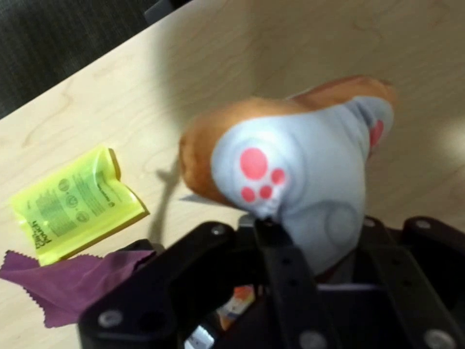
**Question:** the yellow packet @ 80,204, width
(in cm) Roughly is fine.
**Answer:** about 6 cm

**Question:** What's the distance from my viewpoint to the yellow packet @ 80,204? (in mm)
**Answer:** about 264 mm

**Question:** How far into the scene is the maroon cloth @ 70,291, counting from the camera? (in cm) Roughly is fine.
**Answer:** about 24 cm

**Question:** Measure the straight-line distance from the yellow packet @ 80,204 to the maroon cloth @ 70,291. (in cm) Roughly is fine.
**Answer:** about 6 cm

